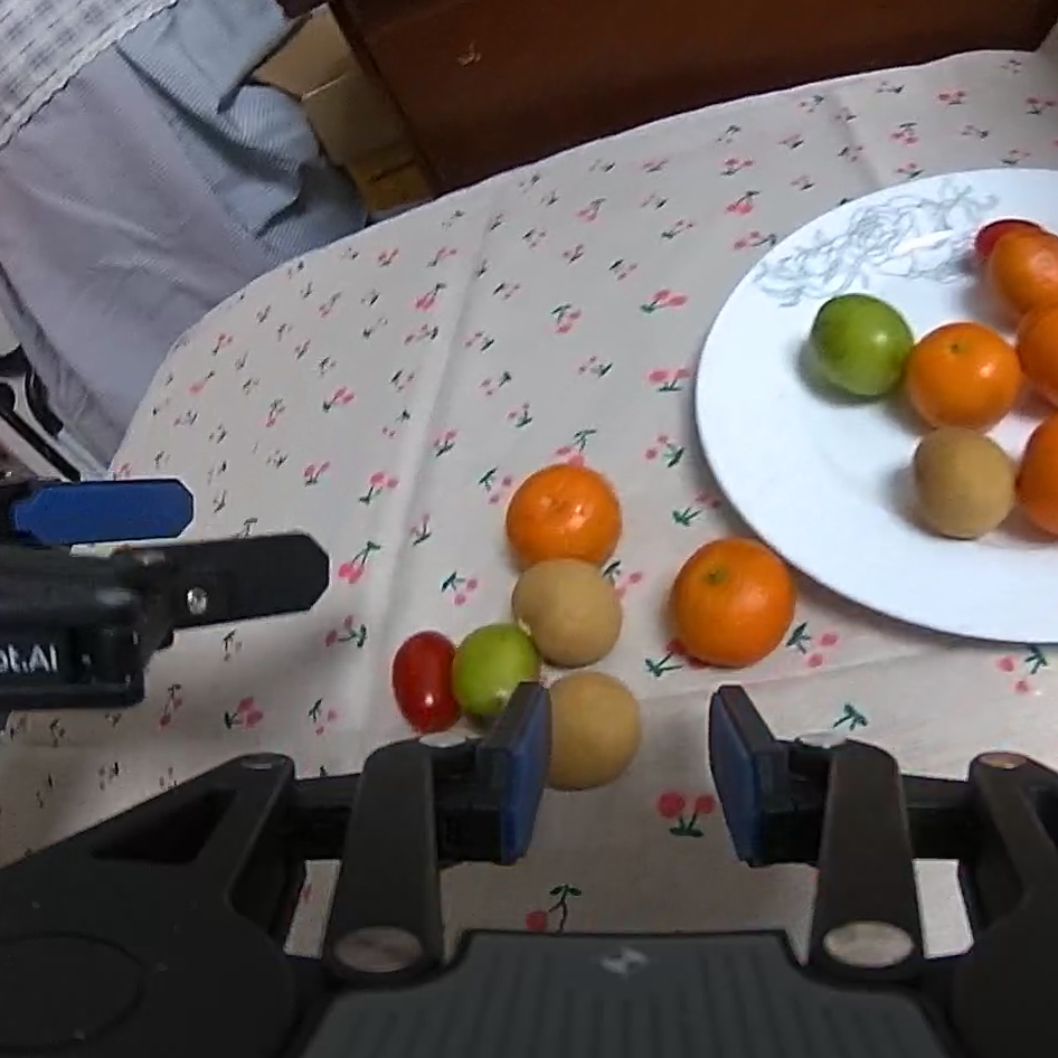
(1) If a hook dragged the round brown kiwi-like fruit at (x=965, y=475) horizontally until it reached the nearer side edge of the picture, would it move right or left?
A) right
B) left
Solution: A
(2) Is it wrong to say the round brown kiwi-like fruit at (x=965, y=475) isn't to the right of the tan round fruit at (x=561, y=602)?
A) no
B) yes
Solution: B
